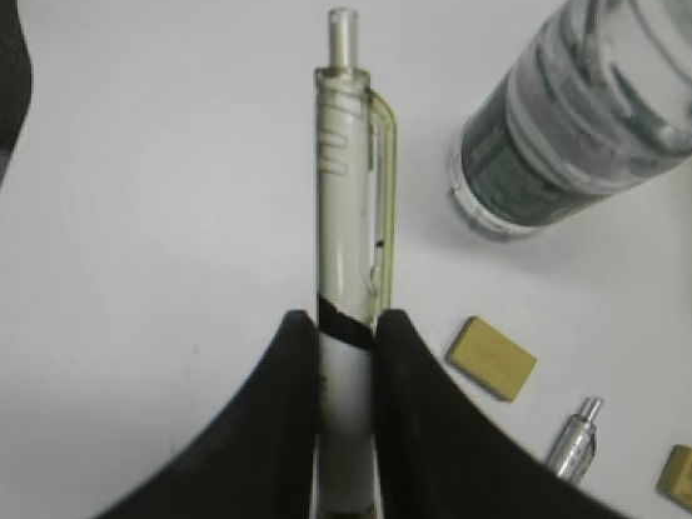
The 3D distance between the pen at column 347, row 267 and the surface at column 334, row 268 comes to 0.2 centimeters.
The actual distance between the surface at column 278, row 295 and the surface at column 277, row 48 is close to 11.4 centimeters.
When the pen at column 347, row 267 and the surface at column 277, row 48 are compared by camera distance, the farther is the surface at column 277, row 48.
The surface at column 342, row 111 sits 10.6 centimeters from the camera.
The distance from the camera to the surface at column 371, row 308 is 11.2 centimeters.
